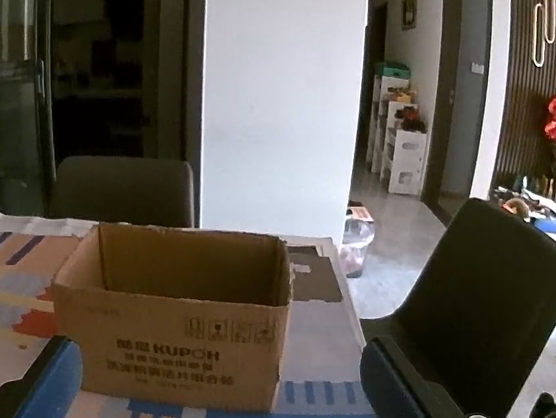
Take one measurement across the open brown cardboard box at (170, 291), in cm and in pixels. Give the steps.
Real span: about 20.5 cm
Opposite edges: (160, 402), (177, 228)
Span in the image = sqrt((177 - 160)^2 + (402 - 228)^2) = 175 px
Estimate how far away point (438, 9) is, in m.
2.87
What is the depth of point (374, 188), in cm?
371.9
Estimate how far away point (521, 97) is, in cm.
191.3
